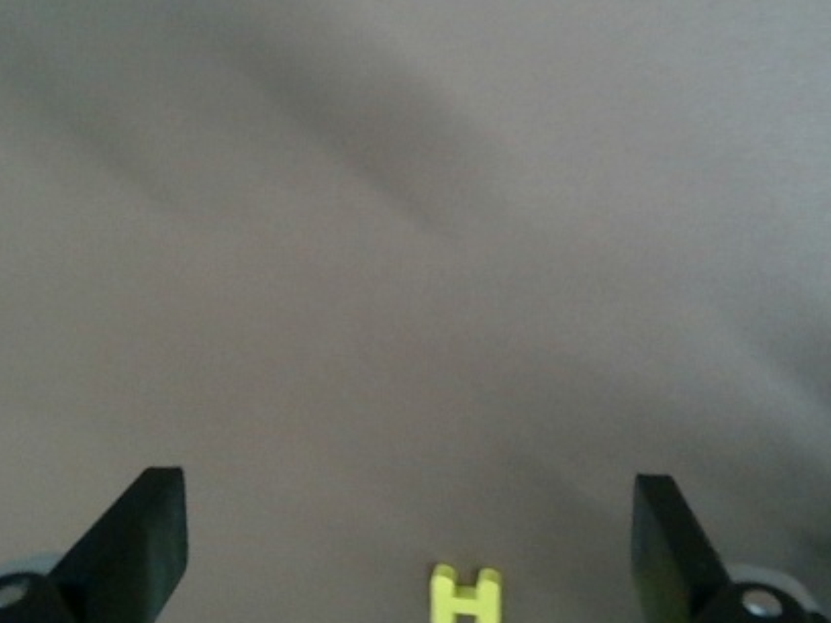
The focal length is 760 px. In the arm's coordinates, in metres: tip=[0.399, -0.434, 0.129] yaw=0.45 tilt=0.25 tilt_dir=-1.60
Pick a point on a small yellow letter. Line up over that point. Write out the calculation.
Small yellow letter: at (477, 602)
Going straight down, the gripper lands at: (471, 280)
Error right in the image ≈ 0.000 m
Error up in the image ≈ -0.152 m
Image right, in the arm's axes = (cos(yaw), sin(yaw)) = (cos(0.45), sin(0.45)) = (0.900, 0.435)
Image up, in the arm's axes = (-sin(yaw), cos(yaw)) = (-0.435, 0.900)
Move = error right · image right + error up · image up = 0.000 · (0.900, 0.435) + (-0.152) · (-0.435, 0.900) = (0.066, -0.137) m
Target = tip + move = (0.399, -0.434) + (0.066, -0.137) = (0.465, -0.571) m
Distance to move = √(0.066² + (-0.137)²) = 0.152 m
Already lined up (within 0.02 m)? 0.152 ≥ 0.02, so no
